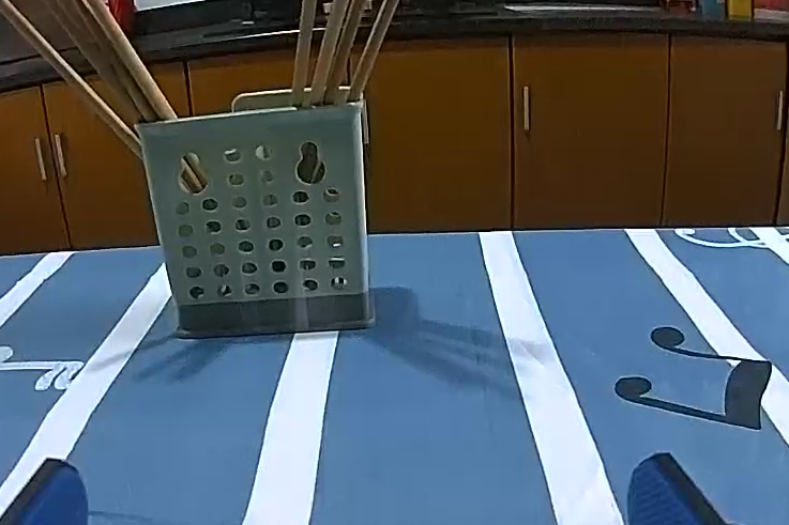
Q1. Does the green perforated utensil holder or the chopstick at (382, 28) sit farther from the camera?
A1. the green perforated utensil holder

Q2. width of the green perforated utensil holder (centimeters)? No need to be exact.
A2. 13 cm

Q3. If I'm looking through this camera, how far away is the black music note at (745, 375) (centimeters)? No need to be exact.
A3. 33 cm

